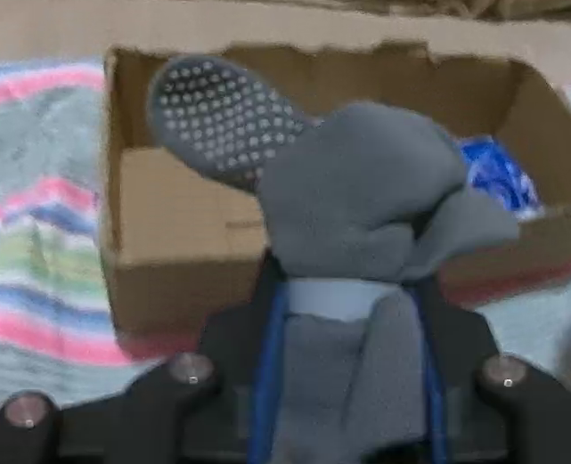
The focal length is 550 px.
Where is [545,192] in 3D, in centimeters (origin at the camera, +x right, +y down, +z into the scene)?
(16.0, -2.0, 31.1)

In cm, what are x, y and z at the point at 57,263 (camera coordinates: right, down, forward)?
(-11.0, 1.8, 24.9)

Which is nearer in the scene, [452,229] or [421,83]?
[452,229]

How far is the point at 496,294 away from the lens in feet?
0.910

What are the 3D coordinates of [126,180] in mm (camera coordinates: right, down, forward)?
(-85, -25, 283)

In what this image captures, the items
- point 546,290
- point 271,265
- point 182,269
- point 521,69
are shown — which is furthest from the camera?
point 521,69

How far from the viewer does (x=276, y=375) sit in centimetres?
9.5

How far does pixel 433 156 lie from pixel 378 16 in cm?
42.2

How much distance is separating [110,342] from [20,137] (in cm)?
14.0

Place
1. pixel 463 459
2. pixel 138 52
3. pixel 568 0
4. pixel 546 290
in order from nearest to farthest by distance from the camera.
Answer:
1. pixel 463 459
2. pixel 138 52
3. pixel 546 290
4. pixel 568 0

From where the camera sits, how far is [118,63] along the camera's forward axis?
0.832 feet

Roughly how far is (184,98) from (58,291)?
15.4cm

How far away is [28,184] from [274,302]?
22.4cm

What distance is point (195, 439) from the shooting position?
7.6 centimetres

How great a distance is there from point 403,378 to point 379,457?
0.015 metres

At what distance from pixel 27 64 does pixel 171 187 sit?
0.436 ft

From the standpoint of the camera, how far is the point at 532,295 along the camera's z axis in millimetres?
281

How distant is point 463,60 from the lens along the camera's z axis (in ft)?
0.984

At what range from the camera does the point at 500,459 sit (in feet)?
0.225

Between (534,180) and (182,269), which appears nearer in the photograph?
(182,269)

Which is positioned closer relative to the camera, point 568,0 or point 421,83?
point 421,83

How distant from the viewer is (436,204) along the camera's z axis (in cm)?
11.7

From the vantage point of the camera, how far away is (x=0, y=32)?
0.377 metres
